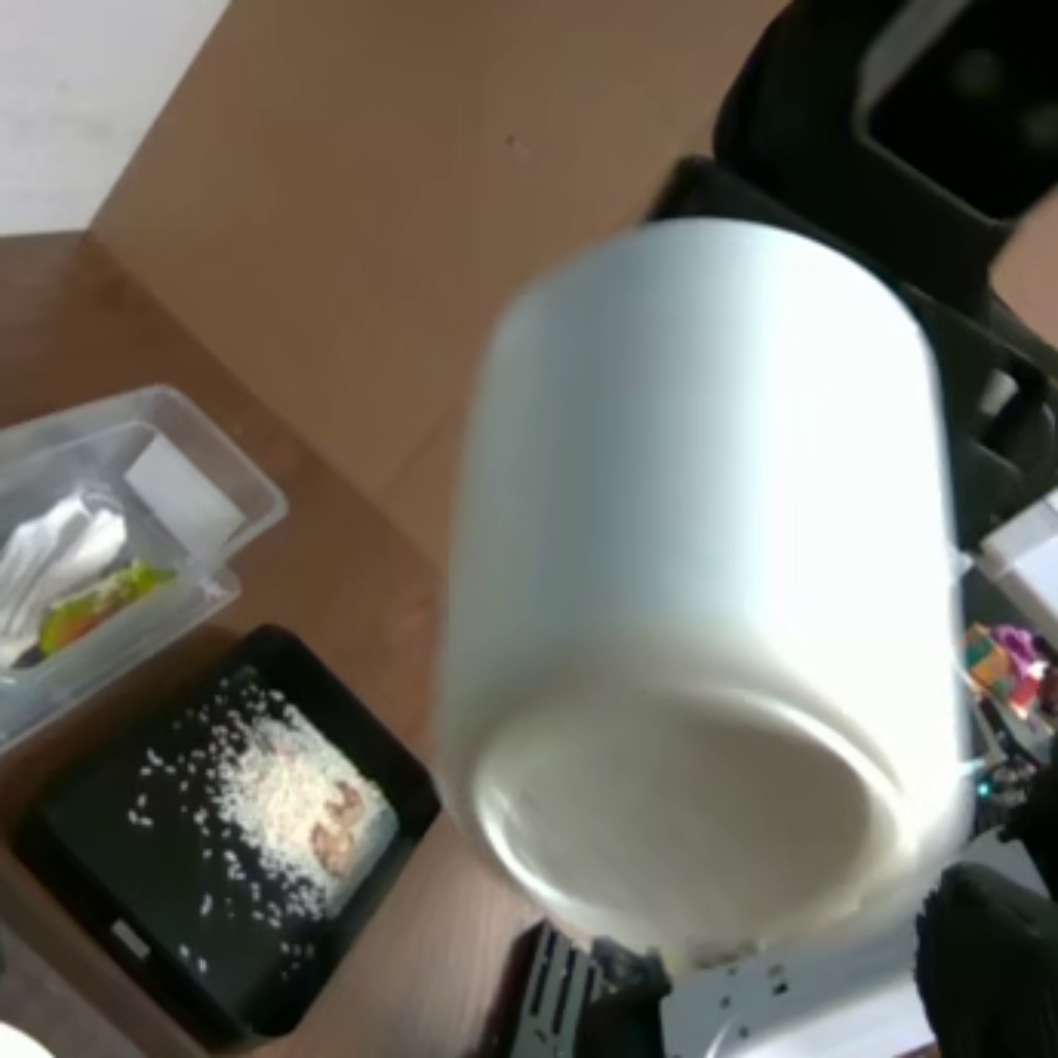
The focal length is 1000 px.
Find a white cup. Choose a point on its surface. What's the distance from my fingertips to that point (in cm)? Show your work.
Where the fingertips would meet: at (446, 908), depth ≈ 9.5 cm
White cup: at (699, 693), depth ≈ 11.3 cm
Ahead = object depth - fingertip depth = 11.3 - 9.5 = 1.8 cm
Right of the fingertips ≈ 2.8 cm
Down from the fingertips ≈ -1.8 cm
Distance = sqrt(ahead^2 + right^2 + down^2) = sqrt(1.8^2 + 2.8^2 + (-1.8)^2) = 3.8 cm
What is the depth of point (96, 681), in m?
0.619
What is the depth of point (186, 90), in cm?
97.3
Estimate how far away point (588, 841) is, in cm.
13.6
